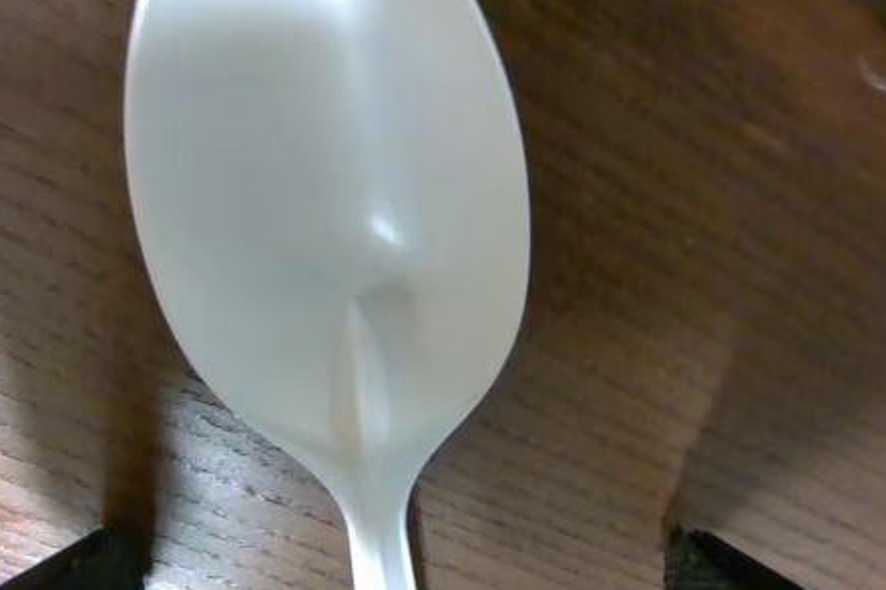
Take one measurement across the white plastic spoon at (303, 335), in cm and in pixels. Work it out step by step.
Actual size ≈ 3.7 cm
Endpoints: (177, 335), (513, 335)
Apparent size = 513 - 177 = 336 px
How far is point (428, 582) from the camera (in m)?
0.101
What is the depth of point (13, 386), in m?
0.082
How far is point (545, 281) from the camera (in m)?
0.078
